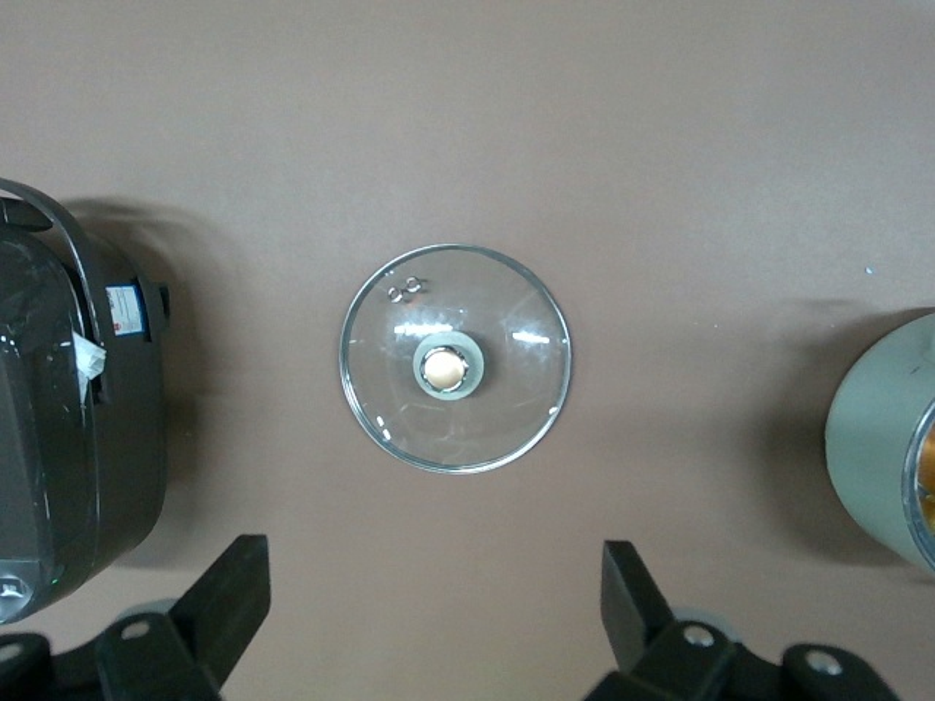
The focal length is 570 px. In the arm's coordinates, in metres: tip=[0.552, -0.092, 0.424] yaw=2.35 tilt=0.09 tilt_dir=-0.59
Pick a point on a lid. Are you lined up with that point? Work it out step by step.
Lid: at (453, 358)
Where the gripper would land: (499, 372)
Offset right in the picture ≈ -0.041 m
Offset up in the picture ≈ 0.021 m
Picture right, in the arm's axes = (cos(yaw), sin(yaw)) = (cos(2.35), sin(2.35)) = (-0.703, 0.711)
Picture up, in the arm's axes = (-sin(yaw), cos(yaw)) = (-0.711, -0.703)
Move = offset right × picture right + offset up × picture up = -0.041 × (-0.703, 0.711) + 0.021 × (-0.711, -0.703) = (0.014, -0.044) m
Target = tip + move = (0.552, -0.092) + (0.014, -0.044) = (0.566, -0.136) m
Length of the move = √(0.014² + (-0.044)²) = 0.046 m
Lined up (within 0.02 m)? 0.046 ≥ 0.02, so no
